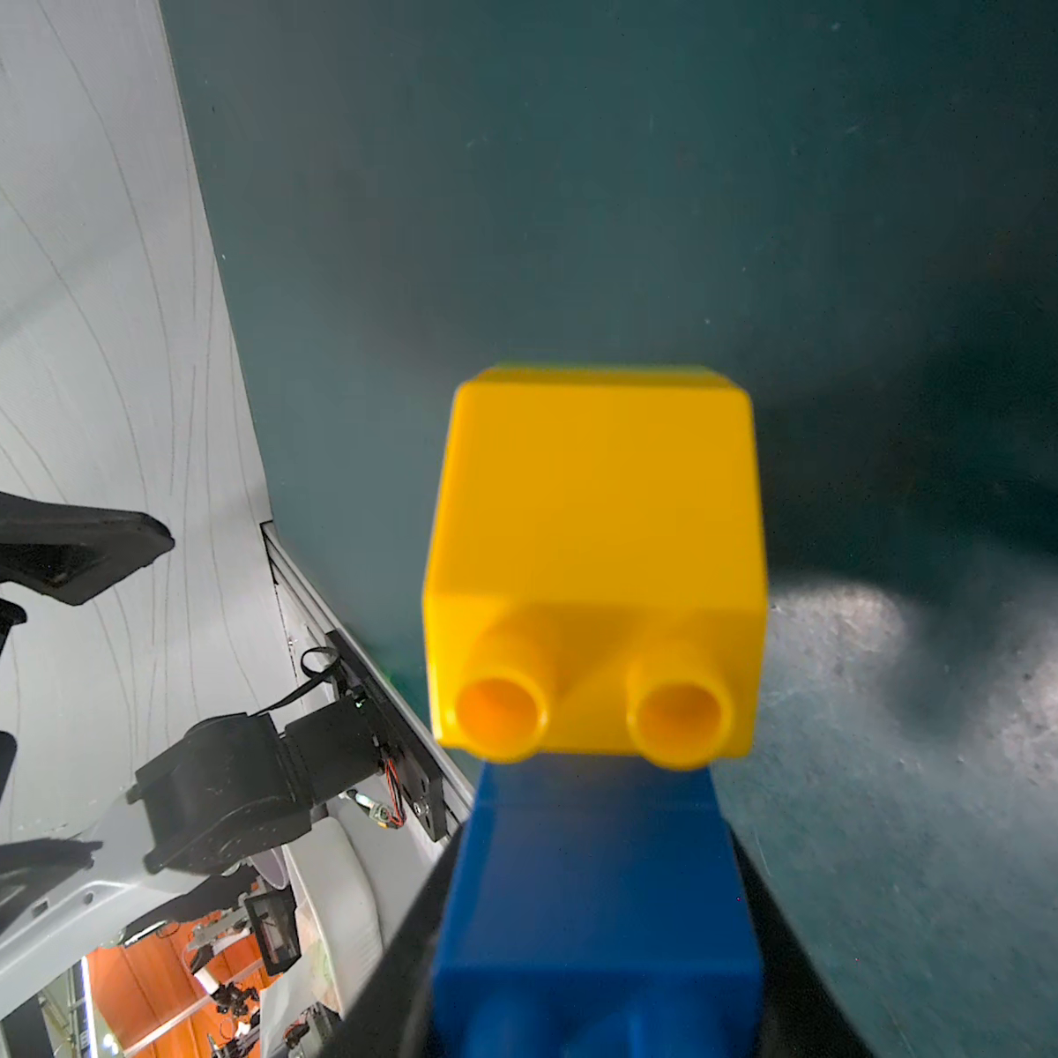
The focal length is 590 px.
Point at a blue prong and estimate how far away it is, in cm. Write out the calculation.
Position in the image: (597, 917)
Opposite edges: (446, 906), (748, 906)
Apparent span = 748 - 446 = 302 px
Actual span: about 3.3 cm
Depth = focal length * actual span / apparent span = 590 * 3.3 / 302 = 6.4 cm
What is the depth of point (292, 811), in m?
0.40
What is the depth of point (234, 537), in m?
0.71
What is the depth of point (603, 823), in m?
0.07
